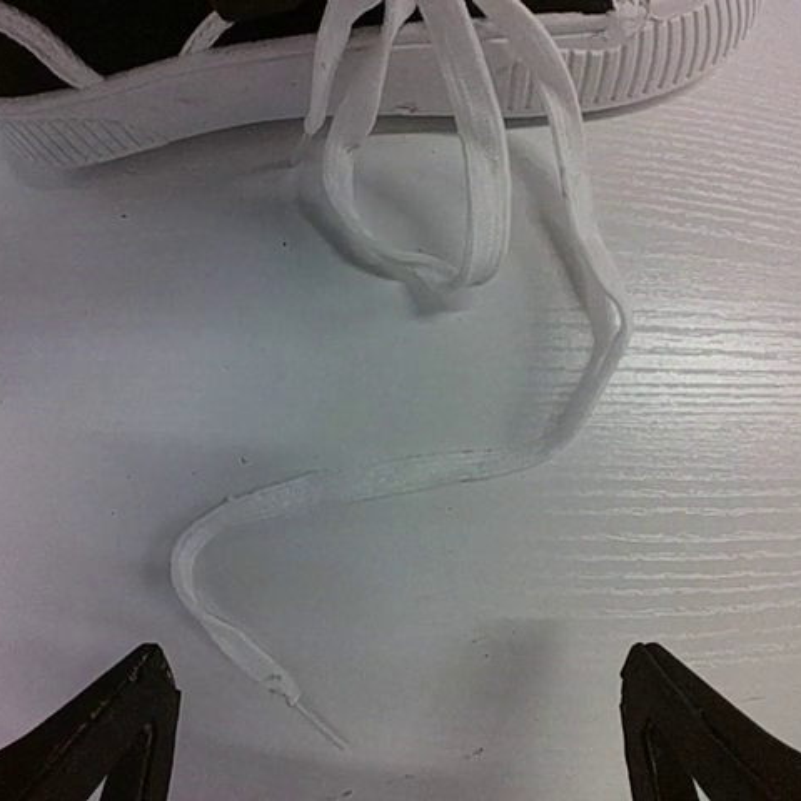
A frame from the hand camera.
Horizontal and vertical move so the jaws point at the shoe @ (x=87, y=82), in cm?
Answer: 7.9 to the left, 10.9 up
For alignment with the sole @ (x=628, y=57), is a rightward move of the end effector required? (yes/no)
Answer: yes
find the forward offset of the sole @ (x=628, y=57) from the fingertips along the tool axis
In cm, please.
Answer: 7.9
Along the gripper's axis, how far is the shoe @ (x=87, y=82) ahead of the jaws, in cm?
Answer: 7.4
In the wrist cam view, is the sole @ (x=628, y=57) up or down from where the gripper points, and by how much, in cm?
Answer: 11.2 up
